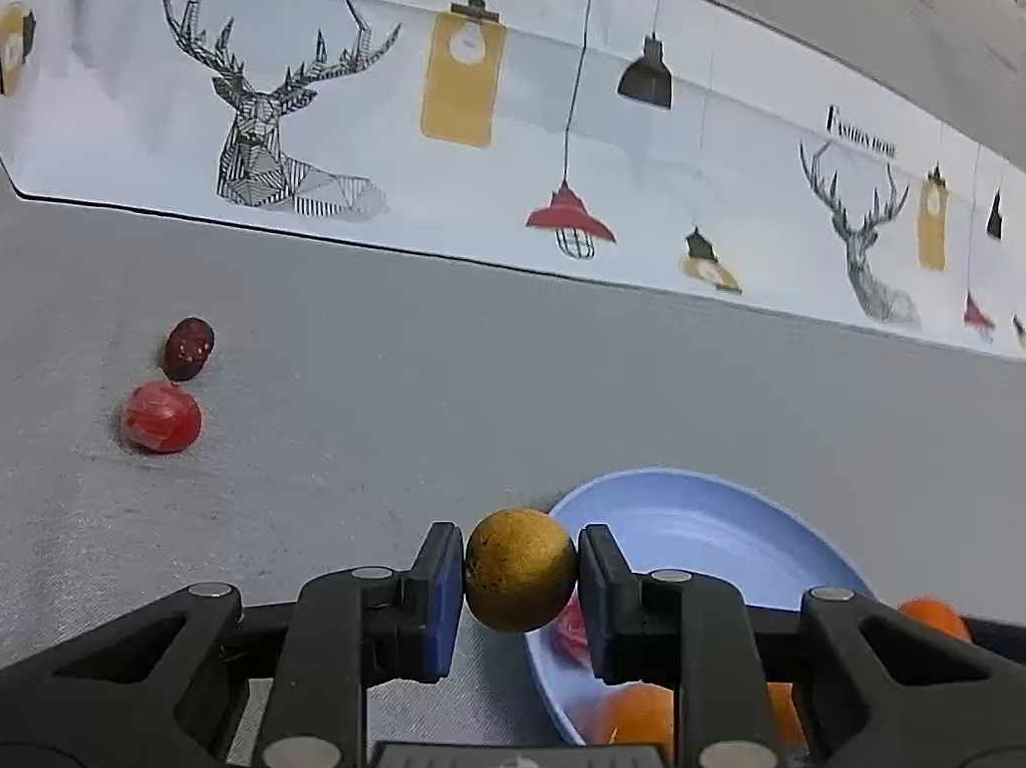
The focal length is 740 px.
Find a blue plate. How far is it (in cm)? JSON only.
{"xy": [665, 516], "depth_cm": 36.0}
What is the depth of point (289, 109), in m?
0.52
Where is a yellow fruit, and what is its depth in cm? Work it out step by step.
Pixel: (521, 566)
Endpoints: (520, 508), (520, 632)
Span in the image = 632 − 508 = 124 px
Actual span ≈ 2.5 cm
Depth = focal length × actual span ÷ span in the image = 740 × 2.5 ÷ 124 = 14.9 cm
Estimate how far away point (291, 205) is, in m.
0.49
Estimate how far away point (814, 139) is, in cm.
73.2
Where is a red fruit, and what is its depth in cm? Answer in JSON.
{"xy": [161, 417], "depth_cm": 27.9}
